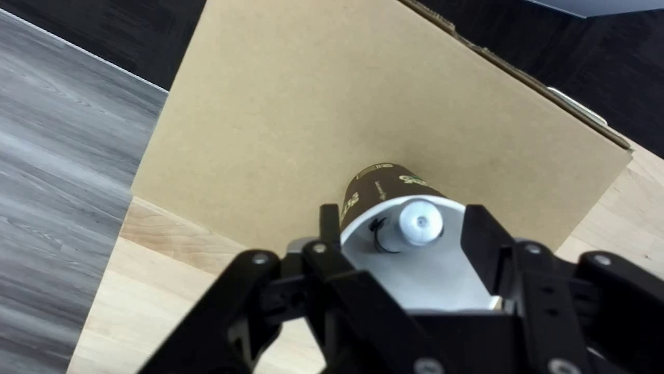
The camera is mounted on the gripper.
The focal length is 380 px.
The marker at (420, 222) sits 15.0 cm from the camera.
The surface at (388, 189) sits 20.0 cm from the camera.
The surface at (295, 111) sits 26.5 cm from the camera.
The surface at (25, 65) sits 112.7 cm from the camera.
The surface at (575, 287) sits 11.3 cm from the camera.
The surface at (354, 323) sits 8.6 cm from the camera.
